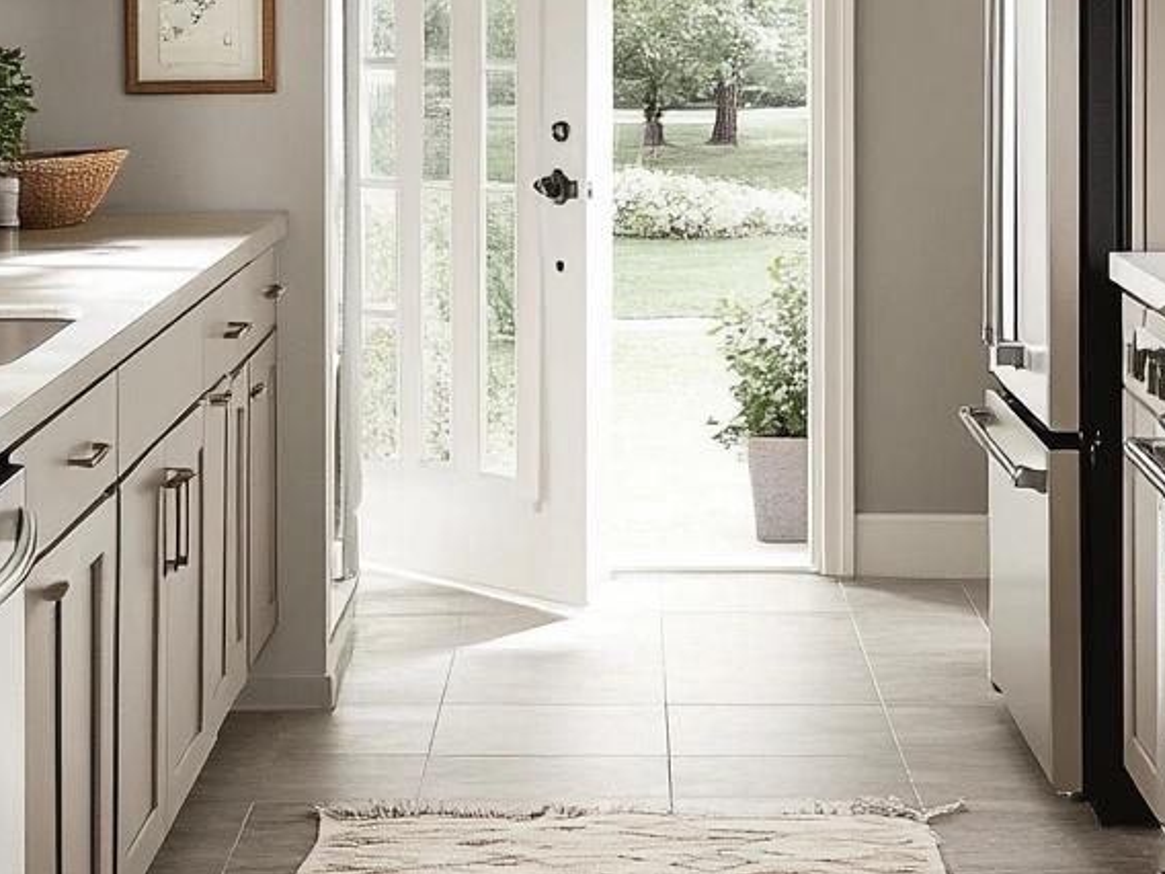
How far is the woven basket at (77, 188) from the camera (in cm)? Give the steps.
Edge pixels: (11, 169), (123, 169)
Physical size ≈ 20.8 cm
Apparent size = 123 - 11 = 112 px
Focal length ≈ 2510 px
Depth = focal length * physical size / apparent size = 2510 * 20.8 / 112 = 466.1 cm
